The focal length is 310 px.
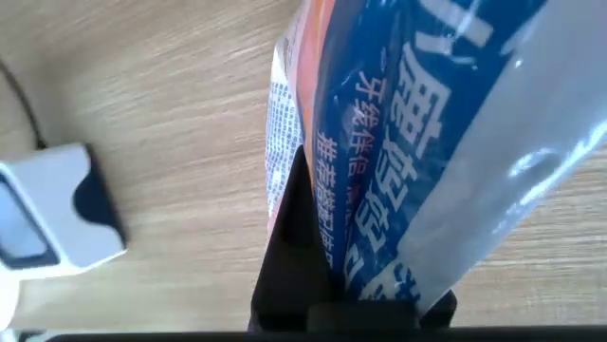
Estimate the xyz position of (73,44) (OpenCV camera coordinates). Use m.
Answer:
(-0.203, -0.110, 0.268)

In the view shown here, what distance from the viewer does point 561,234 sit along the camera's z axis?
7.07 inches

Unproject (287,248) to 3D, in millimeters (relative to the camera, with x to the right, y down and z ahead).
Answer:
(-4, 20, 79)

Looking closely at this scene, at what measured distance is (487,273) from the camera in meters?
0.198

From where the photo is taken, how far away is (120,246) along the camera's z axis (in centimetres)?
28.9

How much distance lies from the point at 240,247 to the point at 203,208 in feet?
0.148

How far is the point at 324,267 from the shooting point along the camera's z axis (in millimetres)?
75

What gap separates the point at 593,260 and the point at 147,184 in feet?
1.065

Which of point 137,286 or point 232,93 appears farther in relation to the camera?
point 137,286

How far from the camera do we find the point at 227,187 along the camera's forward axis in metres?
0.247

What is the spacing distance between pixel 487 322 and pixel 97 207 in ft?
1.066

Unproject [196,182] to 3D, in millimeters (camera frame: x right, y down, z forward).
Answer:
(-89, 11, 256)

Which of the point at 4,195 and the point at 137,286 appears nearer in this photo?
the point at 4,195

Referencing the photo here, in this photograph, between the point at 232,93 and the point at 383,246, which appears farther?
the point at 232,93

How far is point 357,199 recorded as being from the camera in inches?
2.71

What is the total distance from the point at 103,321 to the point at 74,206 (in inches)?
6.40

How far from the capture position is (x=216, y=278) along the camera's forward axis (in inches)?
10.72

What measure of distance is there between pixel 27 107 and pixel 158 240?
188 mm

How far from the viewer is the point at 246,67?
8.63 inches

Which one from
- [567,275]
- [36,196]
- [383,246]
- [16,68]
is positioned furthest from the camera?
[16,68]

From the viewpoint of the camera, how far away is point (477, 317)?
0.207m

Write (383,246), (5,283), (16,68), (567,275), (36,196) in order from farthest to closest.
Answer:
(5,283) > (16,68) > (36,196) > (567,275) > (383,246)
